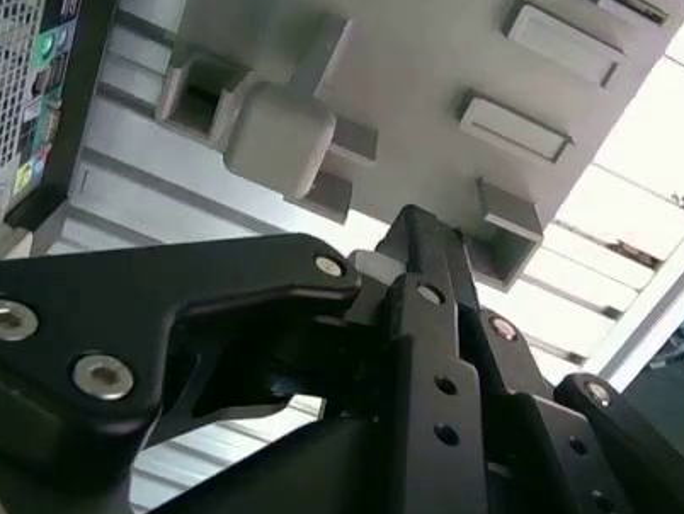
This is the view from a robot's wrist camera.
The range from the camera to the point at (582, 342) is 42 cm.
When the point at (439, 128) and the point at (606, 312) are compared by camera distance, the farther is the point at (606, 312).
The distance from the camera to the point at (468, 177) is 36 cm.
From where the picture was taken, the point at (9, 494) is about 7 cm away.
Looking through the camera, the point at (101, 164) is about 38 cm away.
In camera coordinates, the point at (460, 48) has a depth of 32 cm.
